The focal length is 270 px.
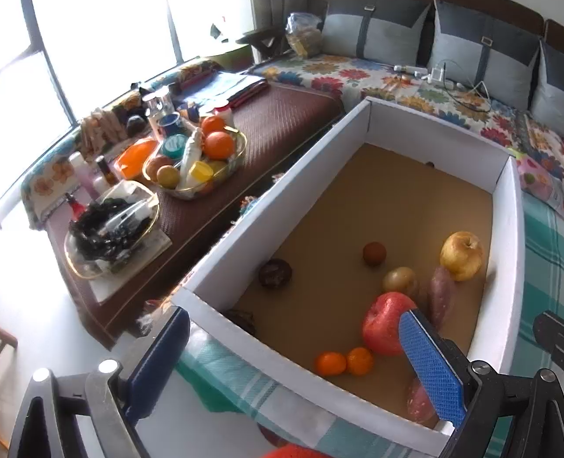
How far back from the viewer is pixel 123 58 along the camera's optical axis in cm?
213.7

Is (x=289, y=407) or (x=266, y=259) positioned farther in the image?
(x=266, y=259)

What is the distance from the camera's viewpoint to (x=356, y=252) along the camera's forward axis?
0.35 meters

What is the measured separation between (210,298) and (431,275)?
27.9cm

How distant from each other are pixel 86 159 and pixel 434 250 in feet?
3.52

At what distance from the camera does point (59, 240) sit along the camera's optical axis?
1.802 feet

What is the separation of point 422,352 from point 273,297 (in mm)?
253

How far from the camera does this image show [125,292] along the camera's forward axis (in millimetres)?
442

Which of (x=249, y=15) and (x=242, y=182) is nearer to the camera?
(x=242, y=182)

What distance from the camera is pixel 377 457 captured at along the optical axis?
7.58 inches

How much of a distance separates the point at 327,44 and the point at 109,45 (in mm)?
2392

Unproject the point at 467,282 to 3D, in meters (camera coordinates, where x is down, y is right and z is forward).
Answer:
(0.073, 0.256, 0.304)

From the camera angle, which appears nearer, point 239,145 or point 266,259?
point 266,259

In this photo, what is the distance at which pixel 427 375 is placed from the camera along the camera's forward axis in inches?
2.97

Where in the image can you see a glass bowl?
(195,159)

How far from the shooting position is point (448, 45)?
0.87 meters

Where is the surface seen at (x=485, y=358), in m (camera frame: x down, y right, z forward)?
(0.130, 0.203, 0.192)

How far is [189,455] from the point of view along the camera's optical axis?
2.025 feet
